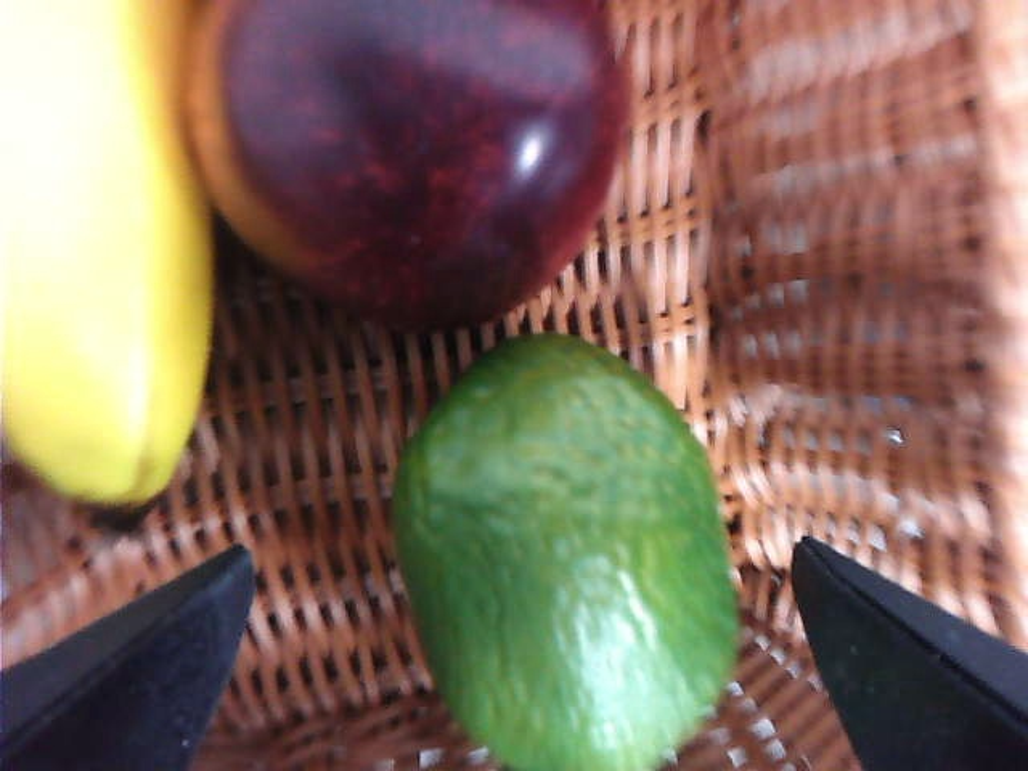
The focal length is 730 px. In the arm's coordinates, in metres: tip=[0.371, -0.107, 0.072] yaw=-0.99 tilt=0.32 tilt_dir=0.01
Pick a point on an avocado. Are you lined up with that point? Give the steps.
Avocado: at (562, 548)
Going straight down, the gripper lands at: (532, 561)
Error right in the picture ≈ 0.000 m
Error up in the picture ≈ 0.009 m
Picture right, in the arm's axes = (cos(yaw), sin(yaw)) = (cos(-0.99), sin(-0.99)) = (0.549, -0.836)
Picture up, in the arm's axes = (-sin(yaw), cos(yaw)) = (0.836, 0.549)
Move = error right × picture right + error up × picture up = 0.000 × (0.549, -0.836) + 0.009 × (0.836, 0.549) = (0.008, 0.005) m
Target = tip + move = (0.371, -0.107) + (0.008, 0.005) = (0.379, -0.102) m
Length of the move = √(0.008² + 0.005²) = 0.009 m
Lined up (within 0.02 m)? 0.009 < 0.02, so yes
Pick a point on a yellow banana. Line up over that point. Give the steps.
Yellow banana: at (97, 241)
Going straight down, the gripper lands at: (532, 561)
Error right in the picture ≈ -0.063 m
Error up in the picture ≈ 0.053 m
Picture right, in the arm's axes = (cos(yaw), sin(yaw)) = (cos(-0.99), sin(-0.99)) = (0.549, -0.836)
Picture up, in the arm's axes = (-sin(yaw), cos(yaw)) = (0.836, 0.549)
Move = error right × picture right + error up × picture up = -0.063 × (0.549, -0.836) + 0.053 × (0.836, 0.549) = (0.010, 0.082) m
Target = tip + move = (0.371, -0.107) + (0.010, 0.082) = (0.381, -0.025) m
Length of the move = √(0.010² + 0.082²) = 0.083 m
Lined up before moving (within 0.02 m)? 0.083 ≥ 0.02, so no
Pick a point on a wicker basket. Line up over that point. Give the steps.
Wicker basket: at (852, 289)
Going straight down, the gripper lands at: (532, 561)
Error right in the picture ≈ 0.066 m
Error up in the picture ≈ 0.046 m
Picture right, in the arm's axes = (cos(yaw), sin(yaw)) = (cos(-0.99), sin(-0.99)) = (0.549, -0.836)
Picture up, in the arm's axes = (-sin(yaw), cos(yaw)) = (0.836, 0.549)
Move = error right × picture right + error up × picture up = 0.066 × (0.549, -0.836) + 0.046 × (0.836, 0.549) = (0.075, -0.030) m
Target = tip + move = (0.371, -0.107) + (0.075, -0.030) = (0.446, -0.137) m
Length of the move = √(0.075² + (-0.030)²) = 0.081 m
Lined up before moving (within 0.02 m)? 0.081 ≥ 0.02, so no
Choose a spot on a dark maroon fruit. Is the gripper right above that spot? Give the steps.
Dark maroon fruit: at (420, 145)
Going straight down, the gripper lands at: (532, 561)
Error right in the picture ≈ -0.018 m
Error up in the picture ≈ 0.064 m
Picture right, in the arm's axes = (cos(yaw), sin(yaw)) = (cos(-0.99), sin(-0.99)) = (0.549, -0.836)
Picture up, in the arm's axes = (-sin(yaw), cos(yaw)) = (0.836, 0.549)
Move = error right × picture right + error up × picture up = -0.018 × (0.549, -0.836) + 0.064 × (0.836, 0.549) = (0.044, 0.050) m
Target = tip + move = (0.371, -0.107) + (0.044, 0.050) = (0.415, -0.057) m
Length of the move = √(0.044² + 0.050²) = 0.067 m
Lined up (within 0.02 m)? 0.067 ≥ 0.02, so no
